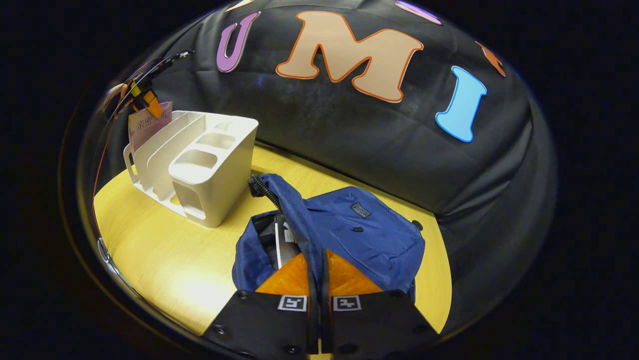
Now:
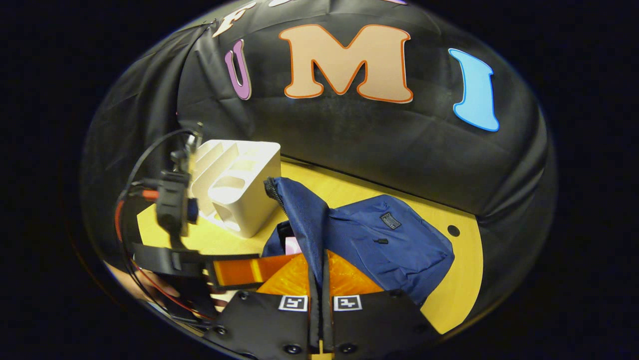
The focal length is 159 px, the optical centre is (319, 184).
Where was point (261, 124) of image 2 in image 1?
[234, 99]
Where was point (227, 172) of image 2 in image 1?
[194, 145]
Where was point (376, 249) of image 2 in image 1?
[355, 238]
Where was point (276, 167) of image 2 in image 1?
[250, 148]
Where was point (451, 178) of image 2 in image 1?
[417, 176]
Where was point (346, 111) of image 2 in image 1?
[333, 99]
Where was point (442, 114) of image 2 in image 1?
[424, 119]
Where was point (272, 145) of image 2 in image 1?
[249, 121]
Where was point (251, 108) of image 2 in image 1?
[229, 82]
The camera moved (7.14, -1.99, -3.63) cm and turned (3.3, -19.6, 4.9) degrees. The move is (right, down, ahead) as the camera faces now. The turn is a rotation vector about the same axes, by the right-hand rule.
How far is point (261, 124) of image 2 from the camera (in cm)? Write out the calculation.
Match in image 1: (234, 99)
Lens distortion: too large to triangulate
Estimated depth ≈ 56.3 cm
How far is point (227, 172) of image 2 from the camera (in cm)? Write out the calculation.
Match in image 1: (194, 145)
Lens distortion: too large to triangulate
Estimated depth ≈ 34.5 cm
